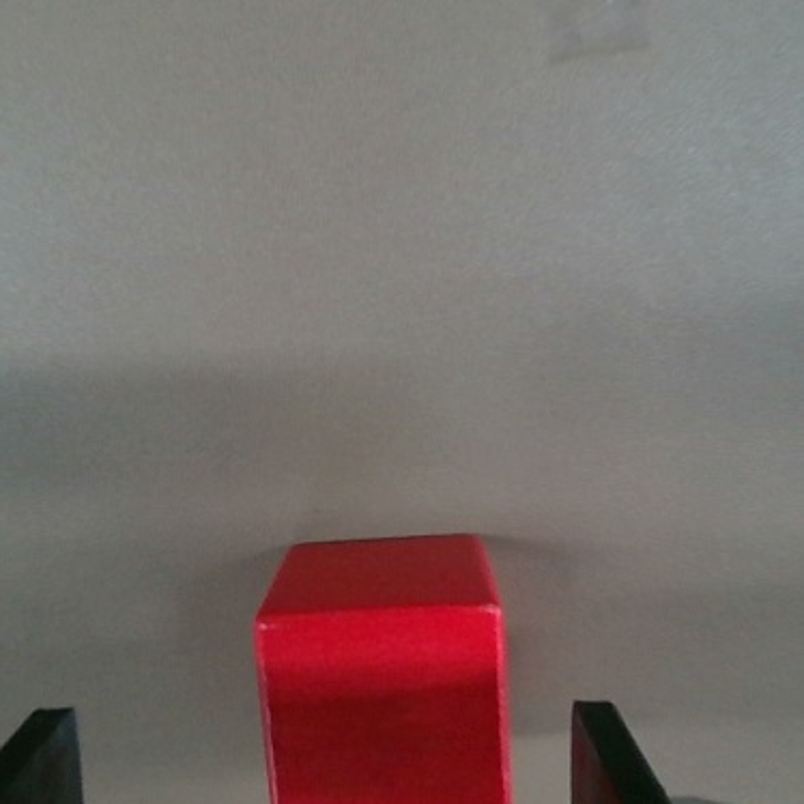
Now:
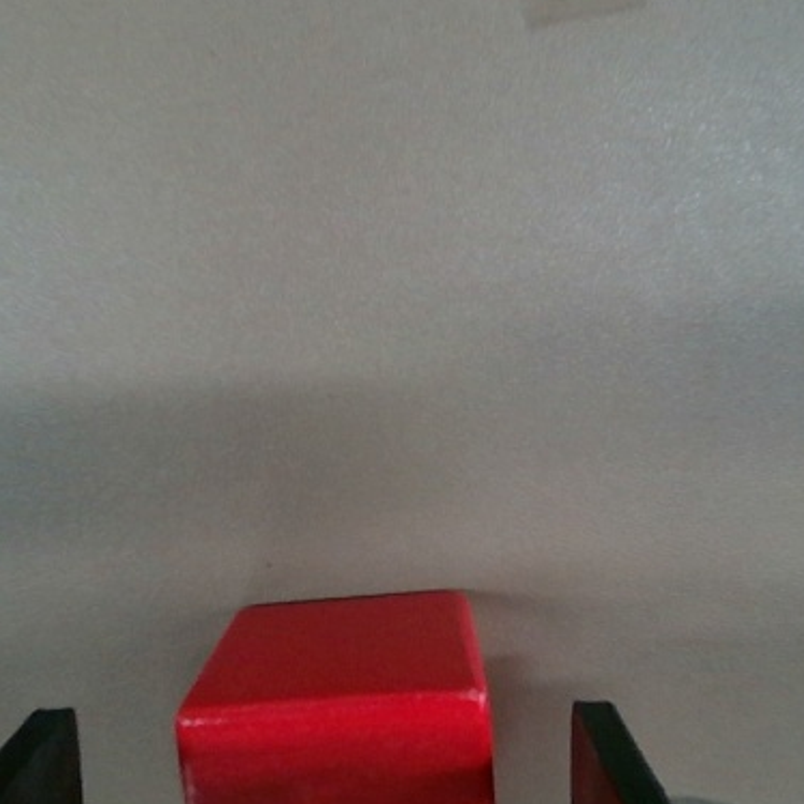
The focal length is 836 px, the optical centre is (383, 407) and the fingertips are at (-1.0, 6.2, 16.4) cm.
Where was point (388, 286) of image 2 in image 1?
[422, 278]
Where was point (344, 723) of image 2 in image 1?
[388, 629]
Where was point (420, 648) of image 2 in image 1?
[447, 576]
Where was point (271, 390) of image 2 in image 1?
[321, 363]
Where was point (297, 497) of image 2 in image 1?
[340, 454]
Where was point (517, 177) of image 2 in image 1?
[534, 188]
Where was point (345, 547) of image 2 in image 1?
[380, 497]
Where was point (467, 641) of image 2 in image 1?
[486, 572]
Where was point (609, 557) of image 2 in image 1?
[604, 510]
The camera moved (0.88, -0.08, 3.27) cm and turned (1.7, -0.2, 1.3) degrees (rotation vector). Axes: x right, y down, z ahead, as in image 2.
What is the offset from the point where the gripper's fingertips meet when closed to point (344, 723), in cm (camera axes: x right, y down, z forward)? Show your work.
Same point in image 1: (388, 629)
Lens distortion: small
Corrected for the turn = (388, 629) rotated by (-1.7, 0.2, -1.3) degrees = (396, 656)
Disparity in y = 656 - 723 = -67 px
Pixels from centre = 656 - 407 = 249 px
Depth = (focal length · move down - pixels from centre · move ahead) / disparity = (836 · (-0.08) - 249 · 3.27) / (-67) = (-66.88 - 814.23) / (-67) = -881.11 / (-67) = 13.2 cm
Right of the camera = (x - centre x) · depth / focal length = (344 - 383) · 13.2 / 836 = -0.6 cm
Down from the camera = (y - centre y) · depth / focal length = (723 - 407) · 13.2 / 836 = 5.0 cm
From the fingertips = (right, down, depth) - fingertips = (-0.6, 5.0, 13.2) - (-1.0, 6.2, 16.4) = (0.4, -1.2, -3.2) cm
Is that point where the fingertips would close? maybe
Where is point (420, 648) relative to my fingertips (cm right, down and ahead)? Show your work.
Same point in image 1: (447, 576)
Lens distortion: small
Corrected for the turn = (447, 576) rotated by (-1.7, 0.2, -1.3) degrees = (454, 600)
Disparity in y = 600 - 648 = -48 px
Pixels from centre = 600 - 407 = 193 px
Depth = (focal length · move down - pixels from centre · move ahead) / disparity = (836 · (-0.08) - 193 · 3.27) / (-48) = (-66.88 - 631.11) / (-48) = -697.99 / (-48) = 14.5 cm
Right of the camera = (x - centre x) · depth / focal length = (420 - 383) · 14.5 / 836 = 0.6 cm
Down from the camera = (y - centre y) · depth / focal length = (648 - 407) · 14.5 / 836 = 4.2 cm
From the fingertips = (right, down, depth) - fingertips = (0.6, 4.2, 14.5) - (-1.0, 6.2, 16.4) = (1.6, -2.0, -1.9) cm
Is that point where the fingertips would close? no
